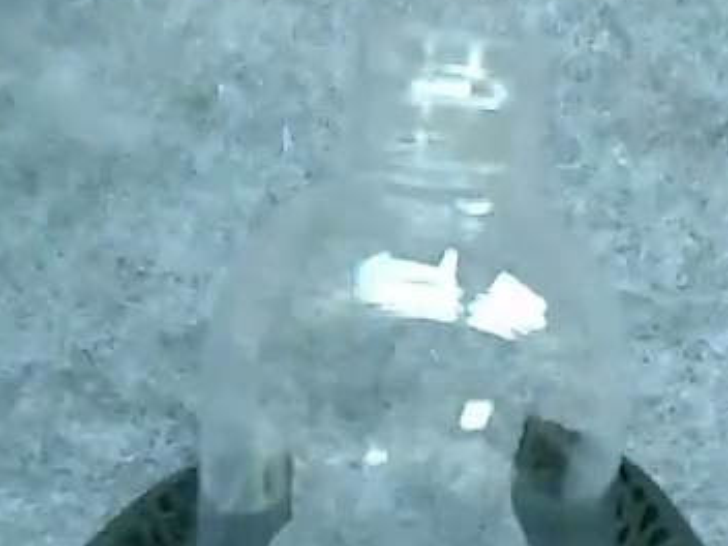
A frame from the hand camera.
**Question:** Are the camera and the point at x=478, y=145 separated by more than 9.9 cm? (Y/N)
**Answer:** Y

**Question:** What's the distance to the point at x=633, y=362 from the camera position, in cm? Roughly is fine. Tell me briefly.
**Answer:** Around 14 cm.

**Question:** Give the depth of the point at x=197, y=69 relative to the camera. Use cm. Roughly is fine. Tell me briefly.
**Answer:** The depth is 15 cm.

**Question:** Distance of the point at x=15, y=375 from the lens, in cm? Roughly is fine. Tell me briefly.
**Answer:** About 14 cm from the camera.

